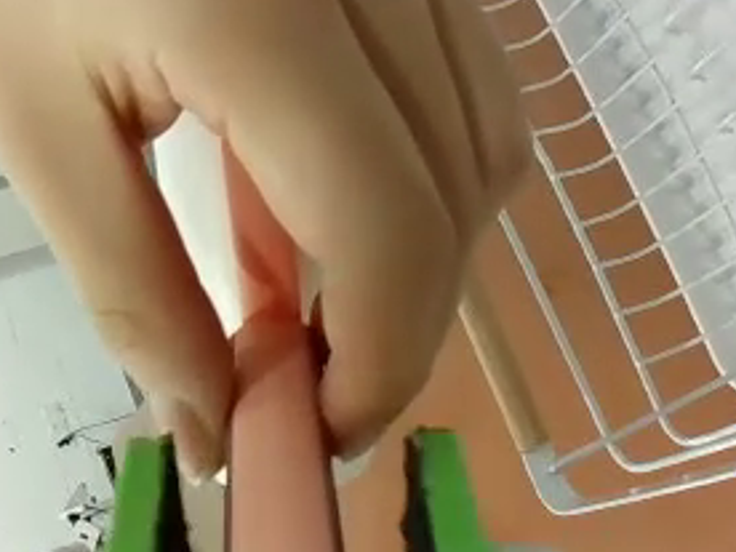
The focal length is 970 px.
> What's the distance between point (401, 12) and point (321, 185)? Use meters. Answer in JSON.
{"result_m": 0.035}
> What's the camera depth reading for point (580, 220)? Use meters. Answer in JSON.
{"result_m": 0.504}
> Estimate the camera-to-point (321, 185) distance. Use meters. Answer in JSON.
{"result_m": 0.147}
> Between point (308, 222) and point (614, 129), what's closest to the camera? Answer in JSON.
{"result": "point (308, 222)"}
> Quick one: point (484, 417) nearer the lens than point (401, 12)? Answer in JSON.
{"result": false}
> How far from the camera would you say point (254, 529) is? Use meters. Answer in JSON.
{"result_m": 0.131}
